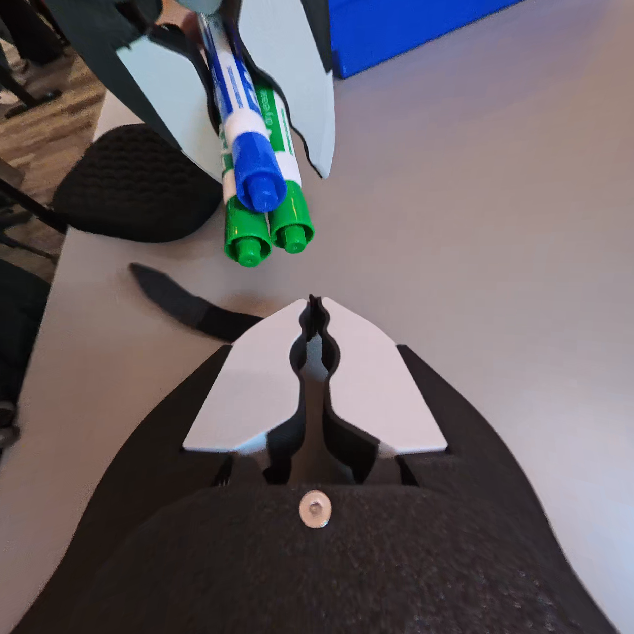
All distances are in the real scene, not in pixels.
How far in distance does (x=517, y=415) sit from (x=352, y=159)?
0.206 m

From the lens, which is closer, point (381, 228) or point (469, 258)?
point (469, 258)

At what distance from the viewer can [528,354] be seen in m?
0.139

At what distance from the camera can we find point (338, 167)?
219 millimetres

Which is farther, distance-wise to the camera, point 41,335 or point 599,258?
point 41,335

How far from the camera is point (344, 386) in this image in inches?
3.13

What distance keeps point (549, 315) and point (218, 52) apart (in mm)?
203

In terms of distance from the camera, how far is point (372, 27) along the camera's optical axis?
0.231 m

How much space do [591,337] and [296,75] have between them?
0.188 metres

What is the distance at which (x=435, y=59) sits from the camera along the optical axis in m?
0.243

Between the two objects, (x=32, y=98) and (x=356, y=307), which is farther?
(x=32, y=98)

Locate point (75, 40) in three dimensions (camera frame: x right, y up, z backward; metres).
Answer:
(-0.093, 0.105, -0.104)

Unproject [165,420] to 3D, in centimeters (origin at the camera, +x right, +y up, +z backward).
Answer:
(-3.9, -2.7, -6.9)

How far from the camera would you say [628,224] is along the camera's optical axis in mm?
153

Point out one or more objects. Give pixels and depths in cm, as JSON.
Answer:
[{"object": "blue bin", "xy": [411, 31], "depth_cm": 24.2}, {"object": "green caps", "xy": [247, 241], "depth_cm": 10.4}, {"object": "grey table", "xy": [481, 241], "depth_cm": 16.8}, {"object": "black strap", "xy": [187, 303], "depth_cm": 19.9}]

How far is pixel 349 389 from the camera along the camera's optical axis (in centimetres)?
7.8

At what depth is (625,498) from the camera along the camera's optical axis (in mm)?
112

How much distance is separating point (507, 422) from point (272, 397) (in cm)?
12.1
